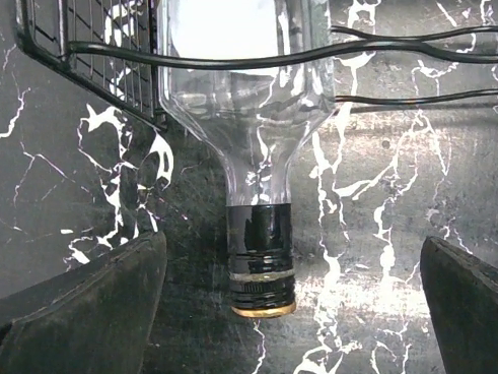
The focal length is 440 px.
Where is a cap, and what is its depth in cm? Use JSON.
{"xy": [260, 224], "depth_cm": 18.2}
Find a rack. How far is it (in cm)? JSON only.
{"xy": [101, 51], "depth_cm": 12.2}
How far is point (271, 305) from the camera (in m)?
0.181
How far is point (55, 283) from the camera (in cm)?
10.1
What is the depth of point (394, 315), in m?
0.259
